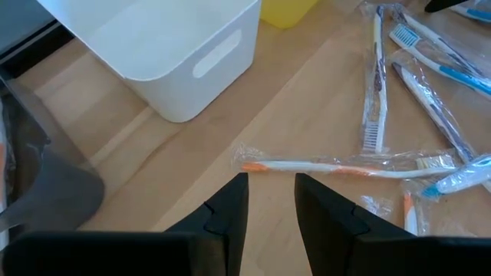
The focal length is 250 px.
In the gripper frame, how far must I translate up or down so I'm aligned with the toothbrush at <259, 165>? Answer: Shift 4.1 centimetres down.
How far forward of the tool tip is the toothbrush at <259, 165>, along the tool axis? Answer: Roughly 10.2 centimetres ahead of the tips.
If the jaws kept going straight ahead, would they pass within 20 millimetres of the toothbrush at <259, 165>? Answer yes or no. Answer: no
